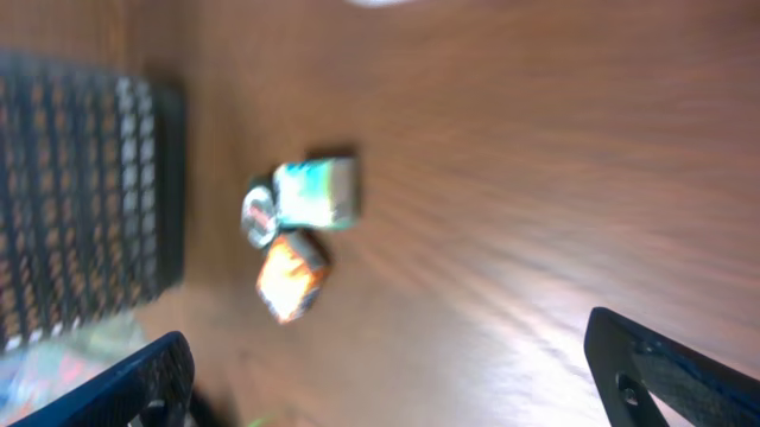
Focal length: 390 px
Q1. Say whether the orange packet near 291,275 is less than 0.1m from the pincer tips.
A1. nope

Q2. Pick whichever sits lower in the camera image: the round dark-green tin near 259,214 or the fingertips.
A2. the fingertips

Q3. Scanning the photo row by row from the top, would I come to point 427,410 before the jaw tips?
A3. nope

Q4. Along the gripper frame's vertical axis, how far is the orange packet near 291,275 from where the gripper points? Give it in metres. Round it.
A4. 0.12m down

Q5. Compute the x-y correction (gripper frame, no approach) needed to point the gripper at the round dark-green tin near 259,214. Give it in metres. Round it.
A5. 0.12m left and 0.09m down

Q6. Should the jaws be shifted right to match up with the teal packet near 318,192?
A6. nope

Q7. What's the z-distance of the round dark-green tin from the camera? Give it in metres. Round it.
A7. approximately 0.38m

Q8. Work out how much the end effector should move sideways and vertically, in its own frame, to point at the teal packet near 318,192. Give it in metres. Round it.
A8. 0.05m left and 0.04m down

